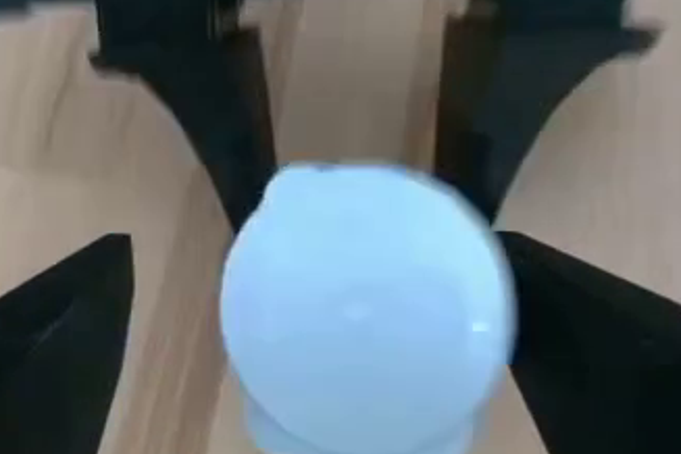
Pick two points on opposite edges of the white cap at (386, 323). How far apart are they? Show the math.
Physical size ≈ 3.8 cm
Endpoints: (221, 319), (514, 327)
Size in the image = sqrt((514 - 221)^2 + (327 - 319)^2) = 293 px
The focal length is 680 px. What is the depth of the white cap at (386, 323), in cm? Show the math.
Depth = focal length * physical size / size in the image = 680 * 3.8 / 293 = 8.8 cm
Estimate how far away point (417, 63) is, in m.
0.21
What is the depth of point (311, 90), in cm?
20.9
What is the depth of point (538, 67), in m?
0.13
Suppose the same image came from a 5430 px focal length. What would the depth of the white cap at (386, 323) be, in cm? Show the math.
Depth = focal length * physical size / size in the image = 5430 * 3.8 / 293 = 70.4 cm
